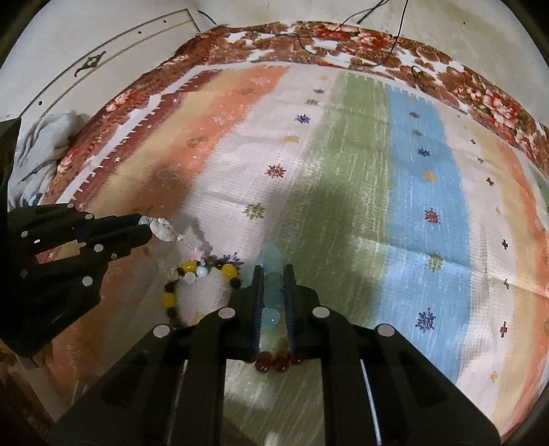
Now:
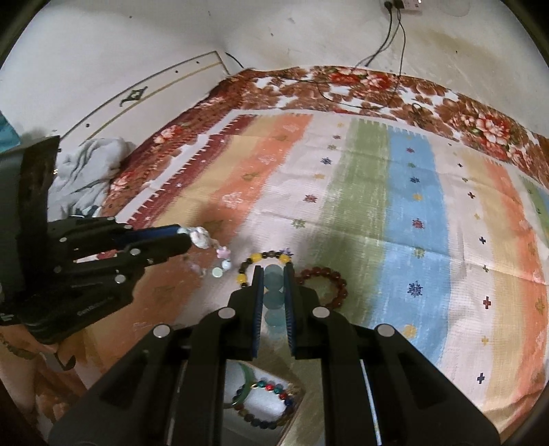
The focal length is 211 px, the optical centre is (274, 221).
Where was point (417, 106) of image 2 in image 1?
[417, 70]
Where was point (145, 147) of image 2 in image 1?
[97, 117]
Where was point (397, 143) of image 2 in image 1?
[398, 105]
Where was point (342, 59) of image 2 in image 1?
[331, 14]
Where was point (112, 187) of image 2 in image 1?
[58, 169]
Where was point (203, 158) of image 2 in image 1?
[150, 123]
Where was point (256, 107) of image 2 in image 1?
[223, 61]
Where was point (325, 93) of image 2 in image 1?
[307, 46]
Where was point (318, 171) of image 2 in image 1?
[291, 131]
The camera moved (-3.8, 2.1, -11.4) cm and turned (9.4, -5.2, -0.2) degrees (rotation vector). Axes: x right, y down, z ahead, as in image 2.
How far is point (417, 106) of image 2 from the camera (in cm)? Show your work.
Same point in image 1: (417, 70)
Lens distortion: too large to triangulate
Depth: about 54.4 cm
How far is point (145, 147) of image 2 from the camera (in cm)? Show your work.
Same point in image 1: (97, 117)
Lens distortion: too large to triangulate
Depth: about 62.7 cm
